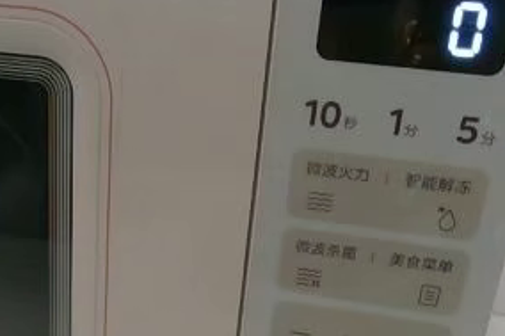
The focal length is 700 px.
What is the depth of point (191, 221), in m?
0.24
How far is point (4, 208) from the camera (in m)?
0.26
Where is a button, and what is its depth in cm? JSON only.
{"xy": [418, 198], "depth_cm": 21.5}
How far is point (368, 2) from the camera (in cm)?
19.8
